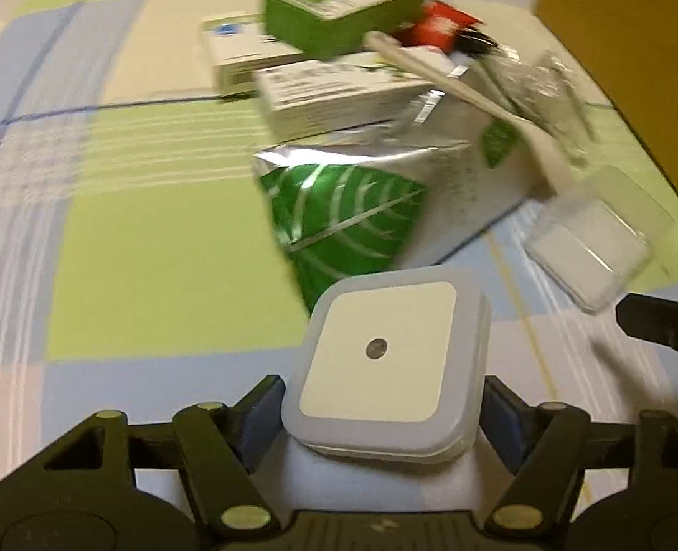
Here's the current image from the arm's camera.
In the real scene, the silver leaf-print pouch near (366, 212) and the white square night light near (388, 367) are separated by 0.075 m, point to point.
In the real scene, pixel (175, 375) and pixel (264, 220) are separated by 0.087 m, point to point.
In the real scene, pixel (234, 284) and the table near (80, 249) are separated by 0.083 m, point to point.
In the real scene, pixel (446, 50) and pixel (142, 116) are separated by 0.222 m, point to point.
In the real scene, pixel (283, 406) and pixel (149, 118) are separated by 0.201 m, point to point.
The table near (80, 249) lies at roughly 0.202 m from the camera.
